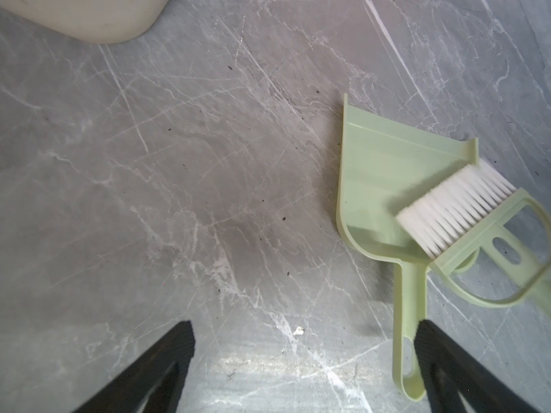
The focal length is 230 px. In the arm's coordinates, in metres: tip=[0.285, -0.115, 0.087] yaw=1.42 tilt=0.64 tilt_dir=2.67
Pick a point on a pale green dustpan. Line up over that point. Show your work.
Pale green dustpan: pixel (397, 159)
Spot straight below the gripper: (279, 292)
Error right in the picture ≈ 0.099 m
Error up in the picture ≈ 0.099 m
Picture right, in the arm's axes = (cos(yaw), sin(yaw)) = (cos(1.42), sin(1.42)) = (0.150, 0.989)
Picture up, in the arm's axes = (-sin(yaw), cos(yaw)) = (-0.989, 0.150)
Move = error right × picture right + error up × picture up = 0.099 × (0.150, 0.989) + 0.099 × (-0.989, 0.150) = (-0.083, 0.113) m
Goal = tip + move = (0.285, -0.115) + (-0.083, 0.113) = (0.202, -0.002) m
Distance to move = √((-0.083)² + 0.113²) = 0.140 m
Lined up before the move (within 0.02 m)? 0.140 ≥ 0.02, so no
